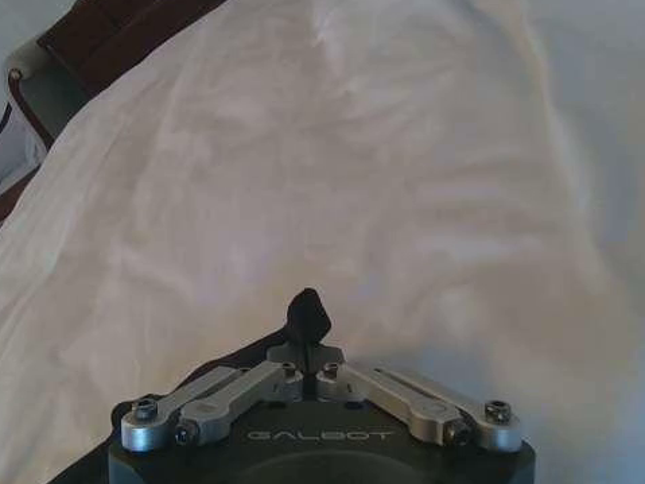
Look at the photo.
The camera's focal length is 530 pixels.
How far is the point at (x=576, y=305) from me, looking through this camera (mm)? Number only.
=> 213
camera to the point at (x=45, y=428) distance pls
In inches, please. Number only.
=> 14.8
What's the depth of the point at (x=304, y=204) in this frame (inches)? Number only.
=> 15.3
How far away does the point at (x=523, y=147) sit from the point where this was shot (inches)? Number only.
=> 11.7
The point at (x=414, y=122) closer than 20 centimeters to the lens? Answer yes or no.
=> no
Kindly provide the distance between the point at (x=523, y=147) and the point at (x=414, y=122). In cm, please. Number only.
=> 9.5
